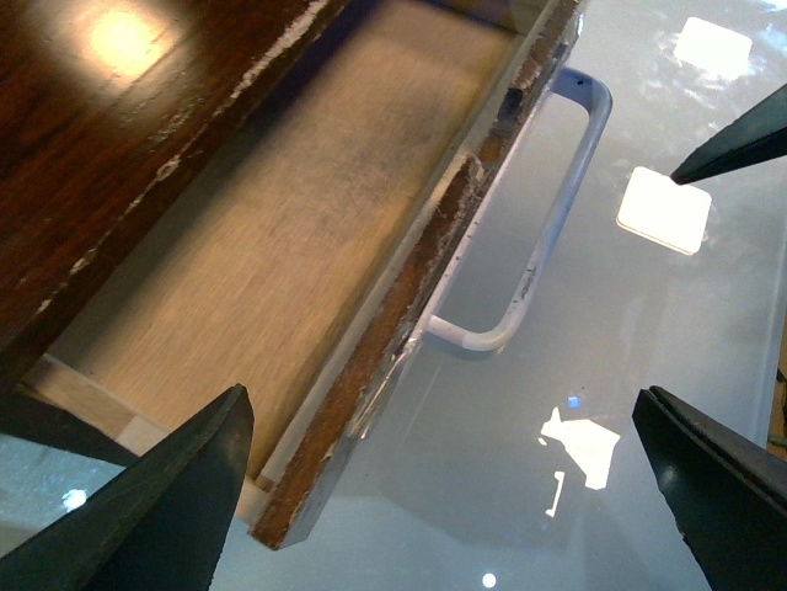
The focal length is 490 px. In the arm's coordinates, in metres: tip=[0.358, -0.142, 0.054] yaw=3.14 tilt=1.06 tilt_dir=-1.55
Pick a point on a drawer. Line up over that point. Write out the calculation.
Drawer: at (285, 277)
Where the gripper would land: (409, 533)
Error right in the picture: about -0.058 m
Error up in the picture: about 0.087 m
Picture right, in the arm's axes = (cos(yaw), sin(yaw)) = (cos(3.14), sin(3.14)) = (-1.000, 0.002)
Picture up, in the arm's axes = (-sin(yaw), cos(yaw)) = (-0.002, -1.000)
Move = error right * picture right + error up * picture up = -0.058 * (-1.000, 0.002) + 0.087 * (-0.002, -1.000) = (0.058, -0.087) m
Goal = tip + move = (0.358, -0.142) + (0.058, -0.087) = (0.416, -0.229) m
Length of the move = sqrt(0.058^2 + (-0.087)^2) = 0.105 m
Lined up before the move (within 0.02 m)? 0.105 >= 0.02, so no
